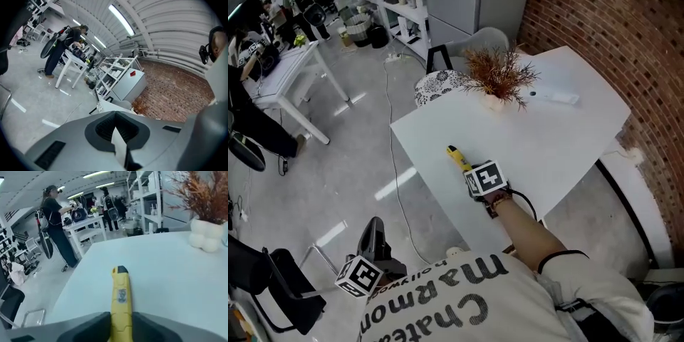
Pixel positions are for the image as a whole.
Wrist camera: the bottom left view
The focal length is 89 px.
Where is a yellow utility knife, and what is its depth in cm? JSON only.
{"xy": [121, 308], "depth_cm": 11.2}
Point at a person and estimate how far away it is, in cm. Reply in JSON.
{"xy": [54, 226], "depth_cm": 120.0}
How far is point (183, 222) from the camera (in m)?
0.71
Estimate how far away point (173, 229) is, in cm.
75.5
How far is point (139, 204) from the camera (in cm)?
187.6
